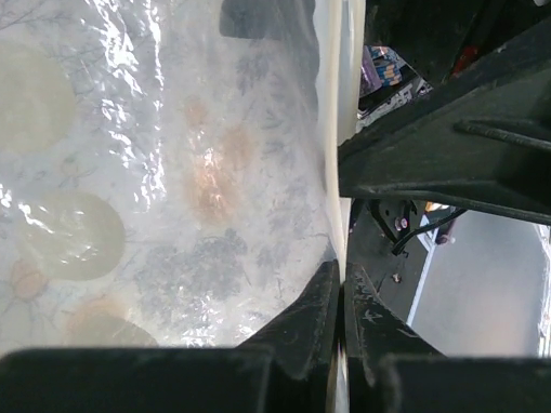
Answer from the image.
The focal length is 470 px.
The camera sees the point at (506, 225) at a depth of 70 centimeters.
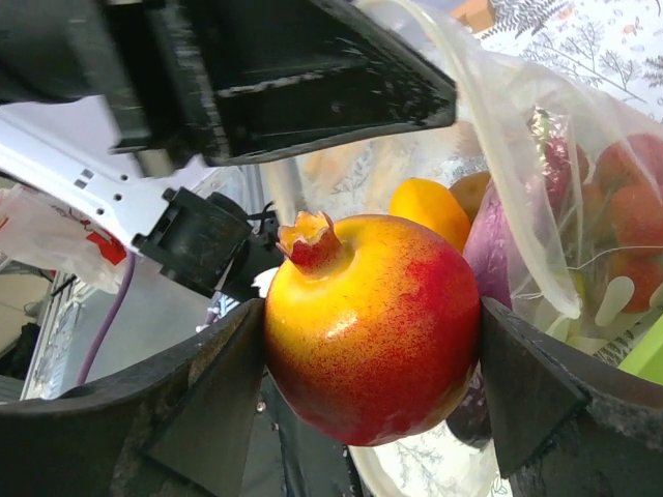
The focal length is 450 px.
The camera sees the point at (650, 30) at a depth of 37 centimeters.
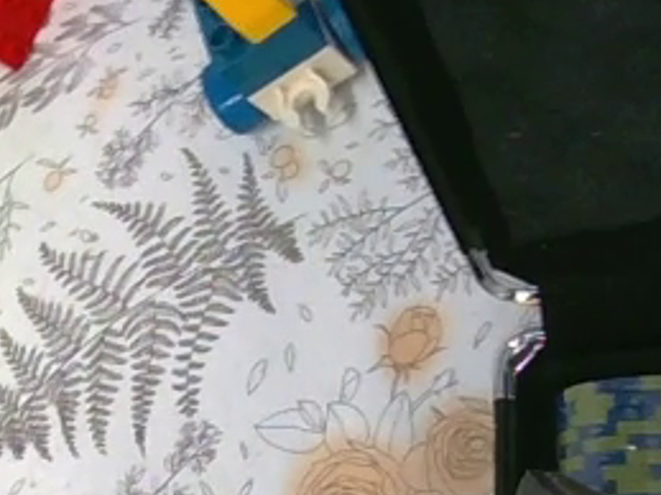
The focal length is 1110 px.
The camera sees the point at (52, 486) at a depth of 39 centimeters.
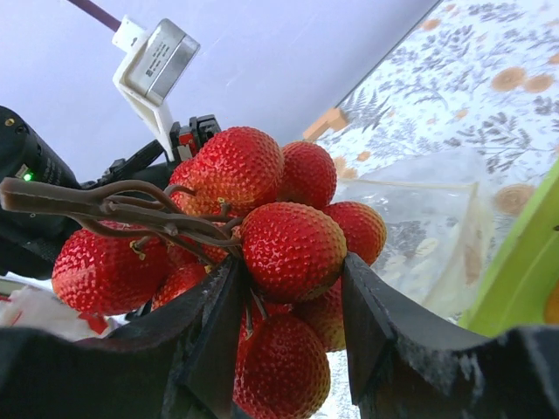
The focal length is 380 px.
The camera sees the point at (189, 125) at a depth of 24 centimeters.
